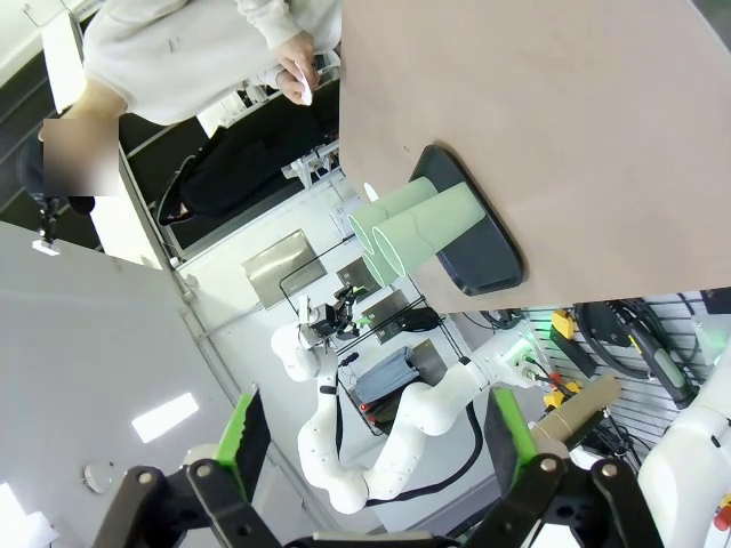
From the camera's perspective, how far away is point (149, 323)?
3.116m

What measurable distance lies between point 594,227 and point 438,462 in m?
4.360

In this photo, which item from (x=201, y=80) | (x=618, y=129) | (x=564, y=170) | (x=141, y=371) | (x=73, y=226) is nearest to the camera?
(x=618, y=129)

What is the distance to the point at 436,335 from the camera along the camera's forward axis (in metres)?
4.406

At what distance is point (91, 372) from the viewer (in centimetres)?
202.7

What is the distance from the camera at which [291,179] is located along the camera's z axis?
476.3 centimetres

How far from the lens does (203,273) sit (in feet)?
14.769

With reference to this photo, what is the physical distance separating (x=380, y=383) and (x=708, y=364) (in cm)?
384.7

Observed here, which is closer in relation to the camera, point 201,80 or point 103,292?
point 201,80

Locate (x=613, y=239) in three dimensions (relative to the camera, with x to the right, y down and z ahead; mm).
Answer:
(251, -47, 373)

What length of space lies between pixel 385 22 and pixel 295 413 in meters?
4.247

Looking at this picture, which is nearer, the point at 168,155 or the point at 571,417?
the point at 571,417

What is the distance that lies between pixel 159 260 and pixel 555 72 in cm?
406.0

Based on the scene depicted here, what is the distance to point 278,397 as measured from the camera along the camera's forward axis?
430.4cm

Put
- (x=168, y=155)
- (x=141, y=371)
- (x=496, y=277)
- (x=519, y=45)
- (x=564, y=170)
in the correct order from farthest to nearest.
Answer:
(x=168, y=155), (x=141, y=371), (x=496, y=277), (x=564, y=170), (x=519, y=45)

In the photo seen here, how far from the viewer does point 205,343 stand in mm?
4137

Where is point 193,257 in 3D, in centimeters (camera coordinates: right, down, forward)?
(-202.7, -32.3, 449.1)

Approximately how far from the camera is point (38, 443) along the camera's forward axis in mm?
1303

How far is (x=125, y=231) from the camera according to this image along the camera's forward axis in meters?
3.515

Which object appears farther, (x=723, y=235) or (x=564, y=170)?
(x=564, y=170)

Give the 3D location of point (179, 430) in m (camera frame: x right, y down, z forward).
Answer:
(-1.362, 1.048, 2.645)

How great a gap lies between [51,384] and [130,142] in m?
3.318

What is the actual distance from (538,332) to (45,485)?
1944 mm
